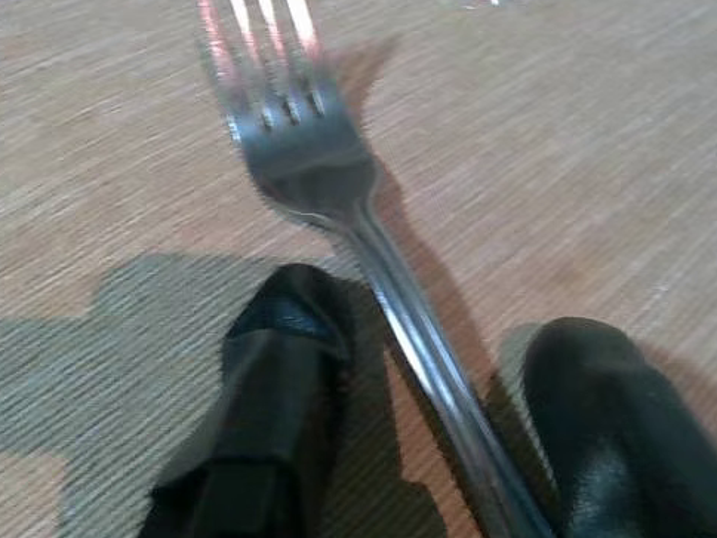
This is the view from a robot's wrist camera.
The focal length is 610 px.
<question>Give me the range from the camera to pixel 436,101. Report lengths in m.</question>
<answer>Approximately 0.151 meters.</answer>
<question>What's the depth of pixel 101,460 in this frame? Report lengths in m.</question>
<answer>Depth: 0.102 meters.</answer>
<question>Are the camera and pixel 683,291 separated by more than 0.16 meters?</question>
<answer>No.</answer>
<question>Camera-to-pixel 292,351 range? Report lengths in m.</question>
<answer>About 0.091 meters from the camera.</answer>
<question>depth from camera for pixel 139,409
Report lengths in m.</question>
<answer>Estimated at 0.107 meters.</answer>
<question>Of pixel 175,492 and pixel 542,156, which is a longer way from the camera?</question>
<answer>That's pixel 542,156.</answer>
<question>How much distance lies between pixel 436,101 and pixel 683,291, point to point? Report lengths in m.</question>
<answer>Roughly 0.073 meters.</answer>
